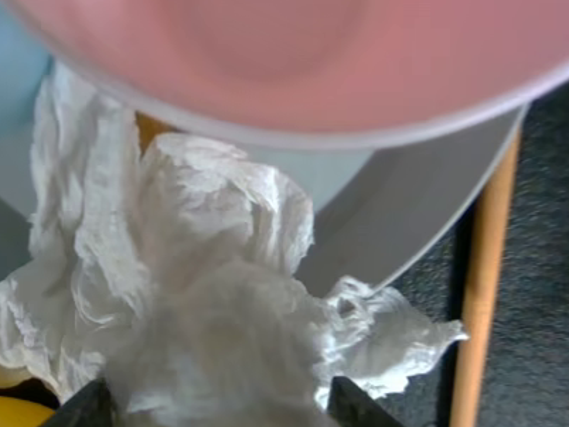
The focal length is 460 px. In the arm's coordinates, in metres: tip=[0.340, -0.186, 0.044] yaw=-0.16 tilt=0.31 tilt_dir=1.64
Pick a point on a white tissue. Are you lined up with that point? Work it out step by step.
White tissue: pixel (157, 301)
Where the gripper would land: (219, 402)
Offset right in the picture ≈ -0.013 m
Offset up in the picture ≈ 0.022 m
Picture right, in the arm's axes = (cos(yaw), sin(yaw)) = (cos(-0.16), sin(-0.16)) = (0.987, -0.159)
Picture up, in the arm's axes = (-sin(yaw), cos(yaw)) = (0.159, 0.987)
Move = offset right · picture right + offset up · picture up = -0.013 · (0.987, -0.159) + 0.022 · (0.159, 0.987) = (-0.009, 0.024) m
New position = tip + move = (0.340, -0.186) + (-0.009, 0.024) = (0.331, -0.162) m
Length of the move = √((-0.009)² + 0.024²) = 0.026 m
Lined up (within 0.02 m)? 0.026 ≥ 0.02, so no
